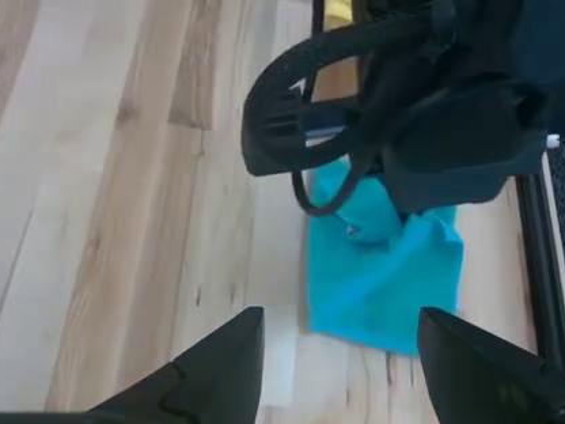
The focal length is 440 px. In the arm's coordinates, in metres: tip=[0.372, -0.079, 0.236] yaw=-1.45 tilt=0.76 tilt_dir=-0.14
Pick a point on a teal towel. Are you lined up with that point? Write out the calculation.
Teal towel: pixel (387, 277)
Where the gripper would land if it went straight down: (237, 386)
Offset right in the picture: about 0.126 m
Offset up in the picture: about 0.093 m
Picture right, in the arm's axes = (cos(yaw), sin(yaw)) = (cos(-1.45), sin(-1.45)) = (0.121, -0.993)
Picture up, in the arm's axes = (-sin(yaw), cos(yaw)) = (0.993, 0.121)
Move = offset right * picture right + offset up * picture up = 0.126 * (0.121, -0.993) + 0.093 * (0.993, 0.121) = (0.108, -0.114) m
Target = tip + move = (0.372, -0.079) + (0.108, -0.114) = (0.480, -0.193) m
Length of the move = sqrt(0.108^2 + (-0.114)^2) = 0.157 m
Lined up (within 0.02 m)? 0.157 >= 0.02, so no
